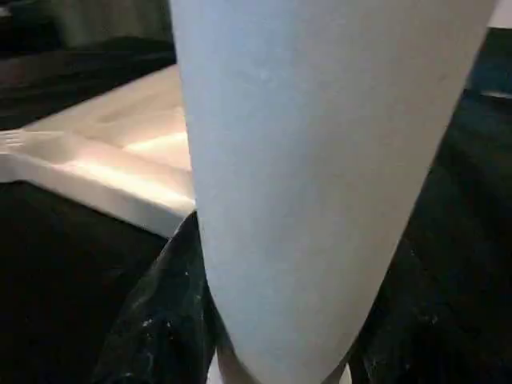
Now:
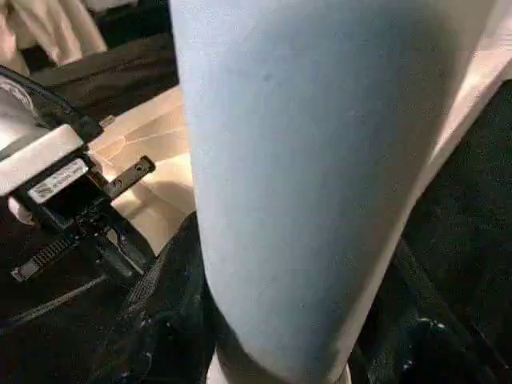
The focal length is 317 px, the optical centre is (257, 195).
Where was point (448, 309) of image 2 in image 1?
on the gripper
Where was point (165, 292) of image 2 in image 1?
on the gripper
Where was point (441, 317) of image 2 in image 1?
on the gripper
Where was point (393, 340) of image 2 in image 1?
on the gripper
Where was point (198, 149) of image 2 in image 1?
moved
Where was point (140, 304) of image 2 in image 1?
on the gripper
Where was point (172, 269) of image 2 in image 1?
on the gripper
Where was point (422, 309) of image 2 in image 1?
on the gripper
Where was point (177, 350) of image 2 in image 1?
on the gripper
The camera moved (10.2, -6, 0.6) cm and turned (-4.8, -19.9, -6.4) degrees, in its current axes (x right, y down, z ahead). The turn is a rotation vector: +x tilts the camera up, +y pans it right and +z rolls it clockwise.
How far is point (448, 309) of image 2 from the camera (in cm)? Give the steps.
Match in image 1: it moves with the camera, so can't triangulate
Depth ≈ 6.2 cm
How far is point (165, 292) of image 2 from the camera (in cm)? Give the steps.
Match in image 1: it moves with the camera, so can't triangulate
Depth ≈ 6.6 cm
